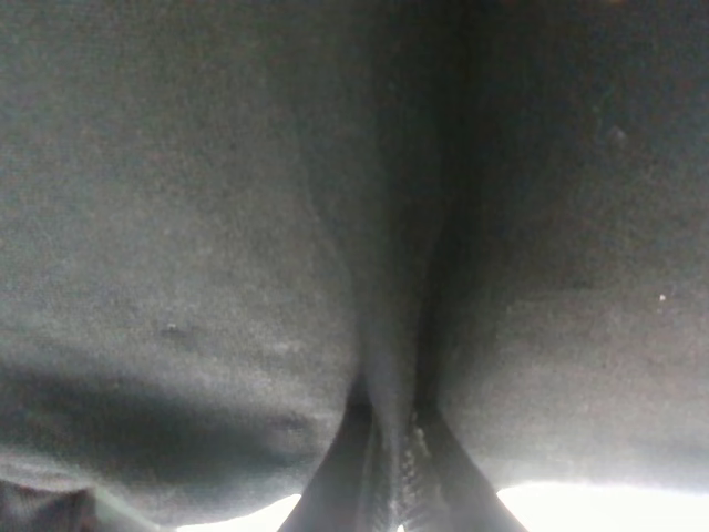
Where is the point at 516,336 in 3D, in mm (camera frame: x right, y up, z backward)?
(27, -12, -113)

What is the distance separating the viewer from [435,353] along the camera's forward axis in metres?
0.12

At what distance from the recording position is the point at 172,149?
0.10m

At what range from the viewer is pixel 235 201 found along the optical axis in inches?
4.13

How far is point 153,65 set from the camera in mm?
93

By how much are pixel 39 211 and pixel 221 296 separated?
32mm

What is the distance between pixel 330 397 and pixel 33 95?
0.07m

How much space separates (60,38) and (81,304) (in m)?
0.05

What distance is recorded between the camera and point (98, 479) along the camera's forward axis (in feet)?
0.49

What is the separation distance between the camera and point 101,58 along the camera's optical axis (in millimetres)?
93

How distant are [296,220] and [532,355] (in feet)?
0.15

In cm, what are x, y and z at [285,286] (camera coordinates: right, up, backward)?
(-1.2, -0.4, -11.4)

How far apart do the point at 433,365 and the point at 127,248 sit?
5.6cm

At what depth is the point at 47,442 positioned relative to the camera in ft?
0.48

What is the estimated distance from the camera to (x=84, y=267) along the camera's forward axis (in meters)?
0.12

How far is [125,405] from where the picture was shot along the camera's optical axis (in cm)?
13.7

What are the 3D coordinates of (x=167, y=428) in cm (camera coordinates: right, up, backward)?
(-3.8, -3.4, -13.9)
